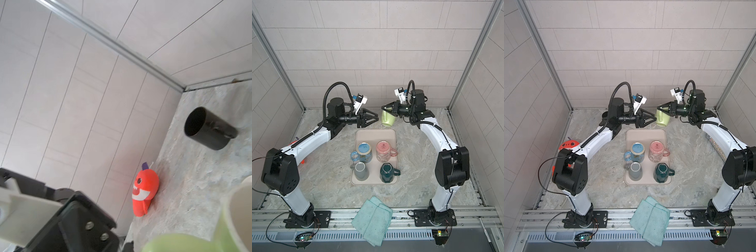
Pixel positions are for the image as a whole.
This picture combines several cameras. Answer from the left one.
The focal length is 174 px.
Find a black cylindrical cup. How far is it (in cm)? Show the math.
Location: (207, 129)
Edges: (187, 116), (228, 143)
Size in pixels = √((228 − 187)² + (143 − 116)²) = 49 px
Real size ≈ 12.8 cm
Distance from the camera = focal length × real size / size in pixels = 174 × 12.8 / 49 = 45.5 cm
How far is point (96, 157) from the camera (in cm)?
76.2
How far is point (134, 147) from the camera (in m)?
0.80
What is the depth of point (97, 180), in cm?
78.2
